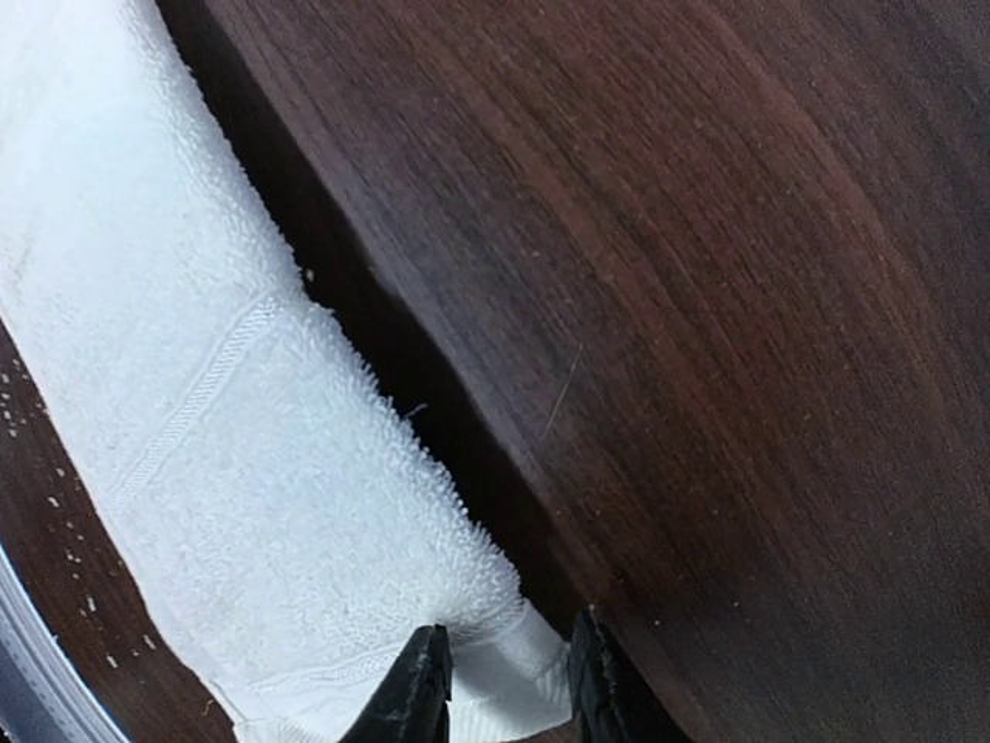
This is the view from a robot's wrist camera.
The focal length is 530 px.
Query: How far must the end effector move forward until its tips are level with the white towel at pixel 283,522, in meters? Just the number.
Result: 0.020
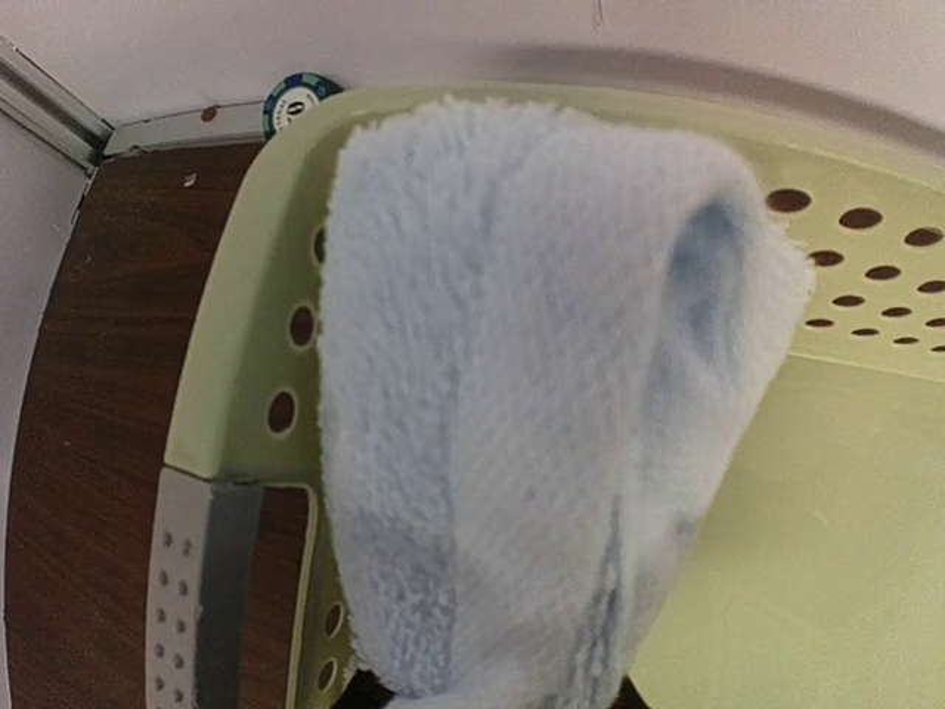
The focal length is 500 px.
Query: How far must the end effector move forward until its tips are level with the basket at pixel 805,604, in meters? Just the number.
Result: 0.012
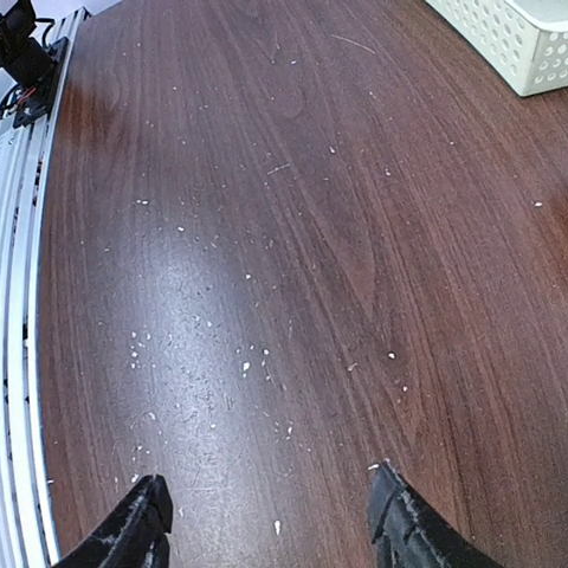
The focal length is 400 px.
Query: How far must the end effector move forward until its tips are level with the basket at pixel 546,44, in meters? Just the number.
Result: 0.192
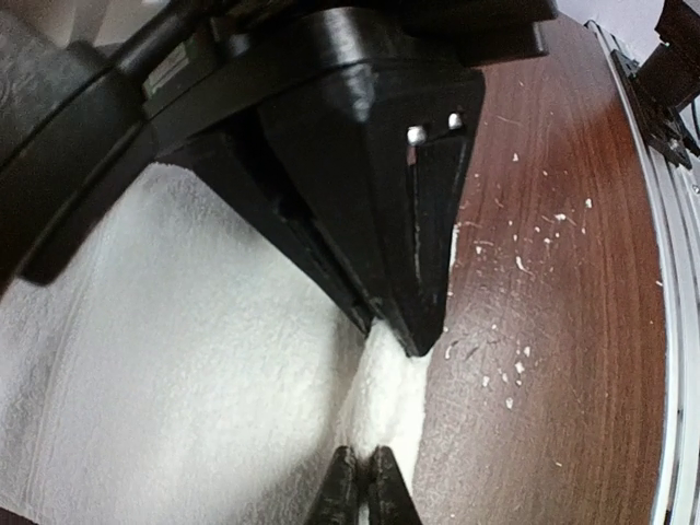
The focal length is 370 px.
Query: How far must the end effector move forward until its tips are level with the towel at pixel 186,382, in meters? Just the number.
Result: 0.018
